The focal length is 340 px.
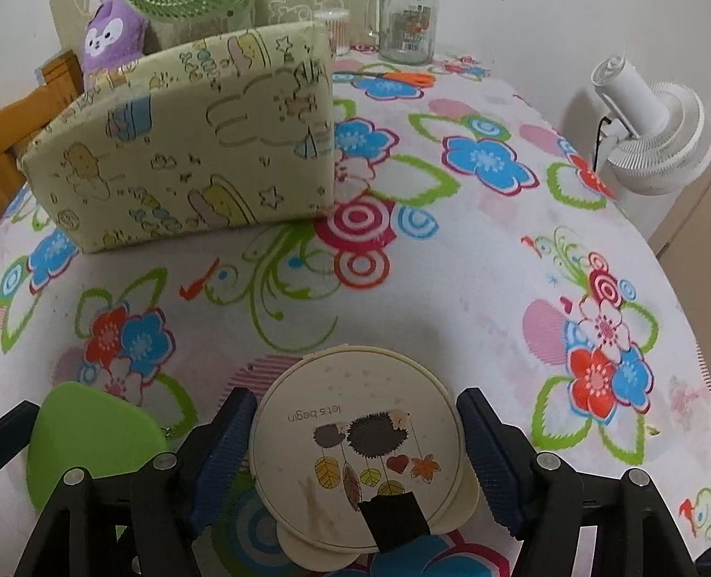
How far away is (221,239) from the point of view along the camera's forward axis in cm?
19.7

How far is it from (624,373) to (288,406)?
17.4cm

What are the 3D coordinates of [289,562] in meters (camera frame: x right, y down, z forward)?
(-0.026, 0.107, 0.098)

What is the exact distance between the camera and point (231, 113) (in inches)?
5.28

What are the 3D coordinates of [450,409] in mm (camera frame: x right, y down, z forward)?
(33, 42, 108)

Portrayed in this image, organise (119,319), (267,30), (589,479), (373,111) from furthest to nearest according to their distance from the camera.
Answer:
(373,111) → (267,30) → (119,319) → (589,479)

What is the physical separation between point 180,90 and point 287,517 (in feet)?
0.580

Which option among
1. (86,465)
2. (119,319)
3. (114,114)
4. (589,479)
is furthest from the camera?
(119,319)

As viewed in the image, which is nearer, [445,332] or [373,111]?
[445,332]

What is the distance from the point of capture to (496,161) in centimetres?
24.6

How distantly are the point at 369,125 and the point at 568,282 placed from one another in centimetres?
20.9

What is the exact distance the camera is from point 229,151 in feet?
0.497

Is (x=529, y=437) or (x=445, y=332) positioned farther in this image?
(x=445, y=332)

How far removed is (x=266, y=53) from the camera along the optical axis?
225 mm

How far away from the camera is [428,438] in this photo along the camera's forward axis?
0.103 m

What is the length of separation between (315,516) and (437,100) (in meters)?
0.371

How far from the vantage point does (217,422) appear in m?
0.090

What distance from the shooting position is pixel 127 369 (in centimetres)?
14.6

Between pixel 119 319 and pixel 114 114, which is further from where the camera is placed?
pixel 119 319

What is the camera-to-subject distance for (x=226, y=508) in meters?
0.111

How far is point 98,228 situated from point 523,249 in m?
0.274

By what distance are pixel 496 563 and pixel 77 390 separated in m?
0.197

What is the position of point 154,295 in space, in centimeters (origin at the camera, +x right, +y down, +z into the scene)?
(-11.8, 0.3, 17.3)
